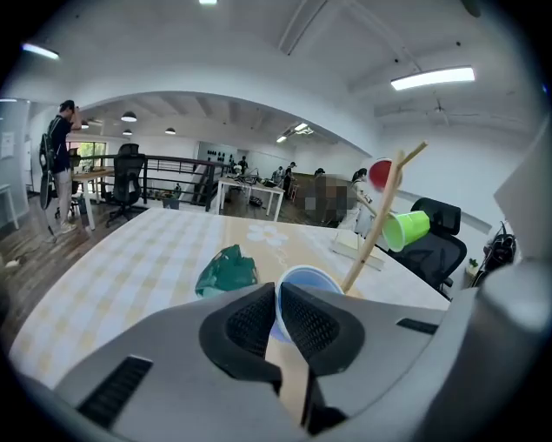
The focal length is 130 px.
### Could you check if pixel [263, 258] is closer to the camera than 30 cm? (yes/no)
No

### How far back from the lens is pixel [190, 251]?
It's 32.4 cm away.

### What depth would a depth sensor at the camera report for pixel [334, 115]?
About 225.9 cm from the camera.

